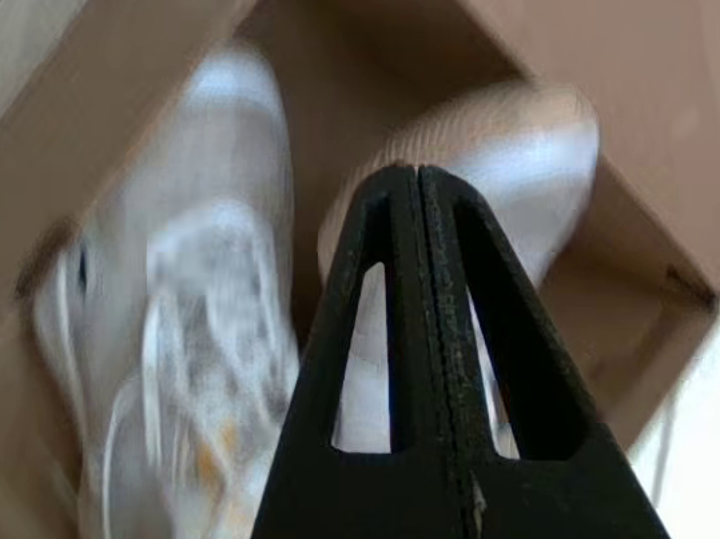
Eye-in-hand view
sensor-to-shoes at x=206, y=326 distance: 34.0 centimeters.
deeper object, the surface at x=20, y=411 vs the surface at x=711, y=394: The surface at x=711, y=394.
the shoes at x=206, y=326 → the surface at x=32, y=58 length: 13.5 centimeters.
depth to the surface at x=696, y=275: 43.6 centimeters.
dist the surface at x=164, y=363 to the surface at x=115, y=500: 6.4 centimeters.
the surface at x=115, y=500 z distance from camera: 35.5 centimeters.
